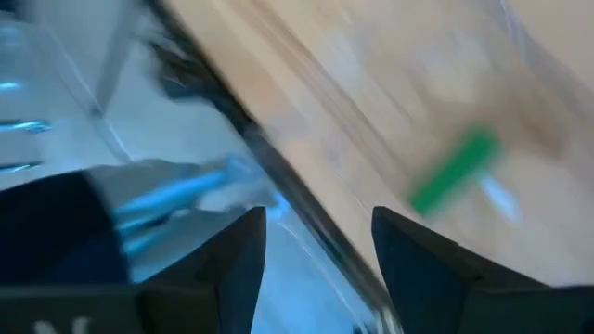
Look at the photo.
[INFO] the green block near (456, 172) approach-axis distance ahead of gripper: 10.2cm
[INFO] TCP lateral offset to the green block near (456, 172): right 10.4cm
